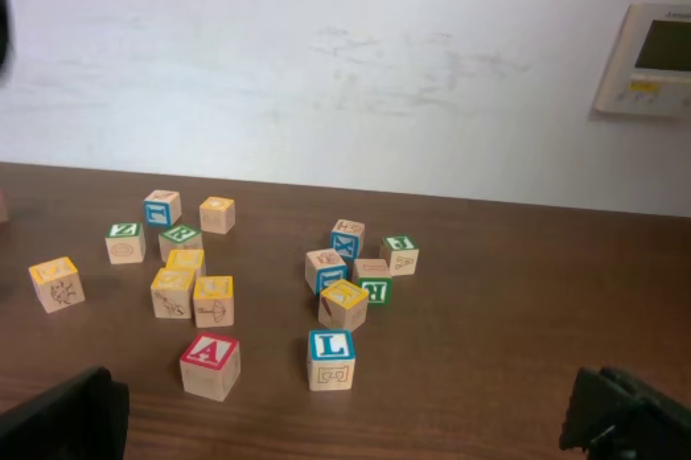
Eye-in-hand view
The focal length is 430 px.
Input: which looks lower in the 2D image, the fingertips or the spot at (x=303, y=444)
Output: the spot at (x=303, y=444)
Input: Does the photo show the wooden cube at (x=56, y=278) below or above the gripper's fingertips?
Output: above
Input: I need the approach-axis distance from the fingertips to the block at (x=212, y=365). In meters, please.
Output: 0.146
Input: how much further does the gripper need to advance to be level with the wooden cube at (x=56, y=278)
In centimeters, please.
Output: 23.2
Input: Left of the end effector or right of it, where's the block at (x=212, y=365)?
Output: left
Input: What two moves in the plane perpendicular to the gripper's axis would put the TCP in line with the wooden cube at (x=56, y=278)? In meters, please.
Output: left by 0.225, down by 0.106
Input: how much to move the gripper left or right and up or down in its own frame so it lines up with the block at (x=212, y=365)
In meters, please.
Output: left by 0.075, down by 0.121
